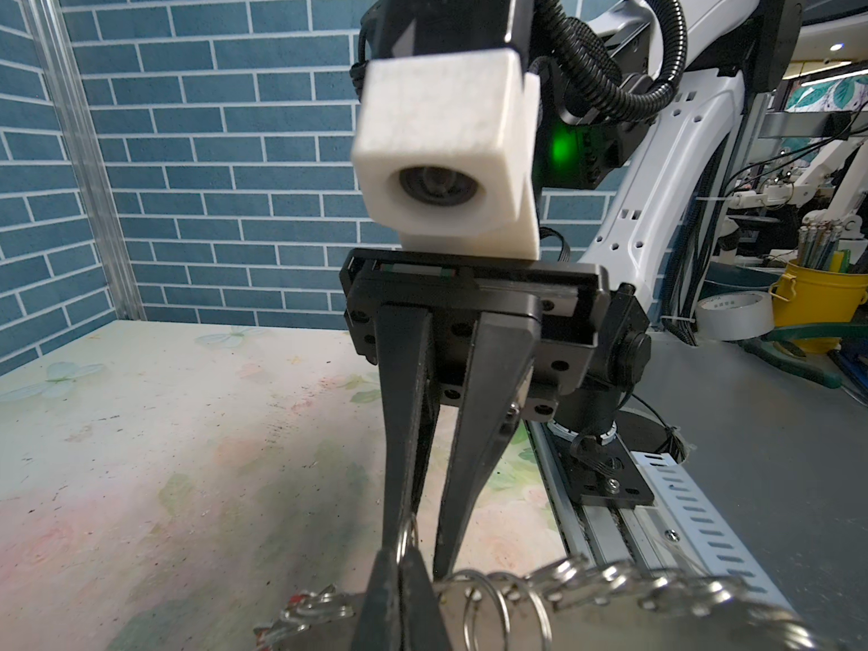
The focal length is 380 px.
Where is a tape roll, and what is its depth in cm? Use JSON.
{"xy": [734, 317], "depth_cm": 59.4}
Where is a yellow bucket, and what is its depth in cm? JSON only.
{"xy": [817, 295], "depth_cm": 56.2}
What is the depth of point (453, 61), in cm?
7.1
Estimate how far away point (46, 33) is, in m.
0.580
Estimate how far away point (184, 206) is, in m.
0.680
